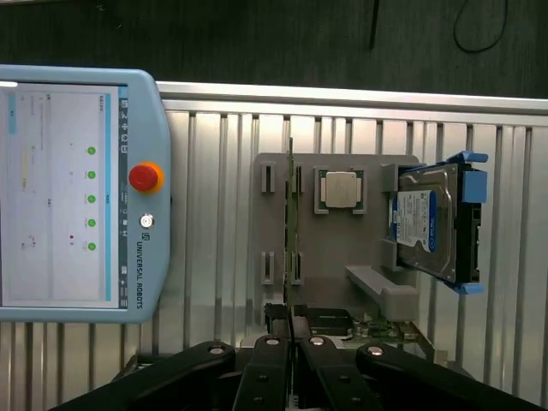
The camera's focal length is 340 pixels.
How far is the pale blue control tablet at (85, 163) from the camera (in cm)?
39.1
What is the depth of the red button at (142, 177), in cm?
37.8
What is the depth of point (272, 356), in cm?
9.7
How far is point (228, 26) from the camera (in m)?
1.246
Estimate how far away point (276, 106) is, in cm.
42.7
